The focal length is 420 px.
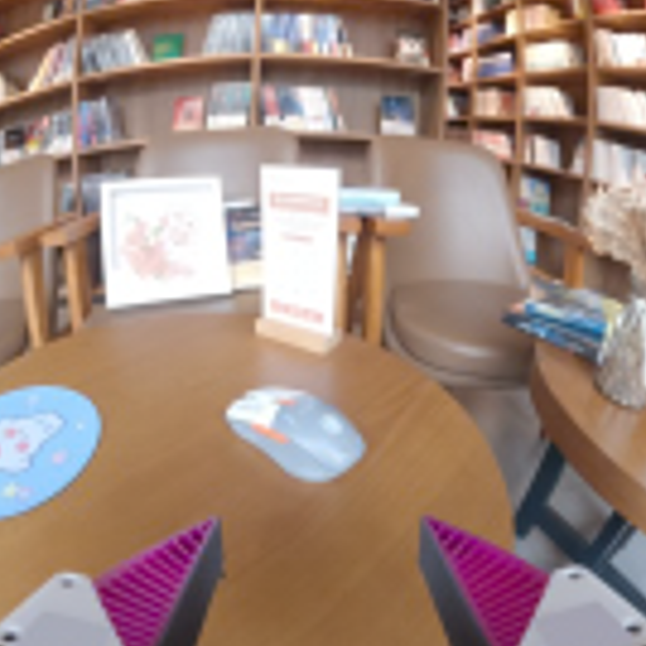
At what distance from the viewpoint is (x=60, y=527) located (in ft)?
0.787

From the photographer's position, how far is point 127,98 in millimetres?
1787

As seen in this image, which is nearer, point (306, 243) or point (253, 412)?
point (253, 412)

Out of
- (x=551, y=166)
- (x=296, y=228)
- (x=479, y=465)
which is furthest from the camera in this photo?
(x=551, y=166)

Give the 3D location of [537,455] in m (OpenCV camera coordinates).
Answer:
(0.648, 0.384, 1.107)

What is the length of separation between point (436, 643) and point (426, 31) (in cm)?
236.8

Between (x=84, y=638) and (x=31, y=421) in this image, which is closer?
(x=84, y=638)

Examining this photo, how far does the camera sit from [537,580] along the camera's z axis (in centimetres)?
8.9

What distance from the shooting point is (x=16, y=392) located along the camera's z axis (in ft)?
1.269

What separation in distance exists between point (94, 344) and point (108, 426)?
0.639 ft

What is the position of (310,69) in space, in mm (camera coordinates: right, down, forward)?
(-59, -1277, 1839)

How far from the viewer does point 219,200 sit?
0.948 m

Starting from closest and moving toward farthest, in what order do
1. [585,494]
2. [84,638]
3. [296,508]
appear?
[84,638], [296,508], [585,494]

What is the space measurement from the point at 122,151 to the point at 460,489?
2.193 metres

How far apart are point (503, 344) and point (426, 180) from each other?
563mm

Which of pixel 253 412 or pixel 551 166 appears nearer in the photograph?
pixel 253 412

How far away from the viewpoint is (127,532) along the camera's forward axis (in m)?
0.249

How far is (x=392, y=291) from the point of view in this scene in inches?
40.77

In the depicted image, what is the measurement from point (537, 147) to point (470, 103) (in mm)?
1210

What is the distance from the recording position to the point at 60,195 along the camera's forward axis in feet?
5.793

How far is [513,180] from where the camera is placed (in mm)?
2757

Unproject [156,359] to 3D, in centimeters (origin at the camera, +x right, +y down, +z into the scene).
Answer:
(-19.9, 4.0, 47.8)

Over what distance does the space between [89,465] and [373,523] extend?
24.0 centimetres
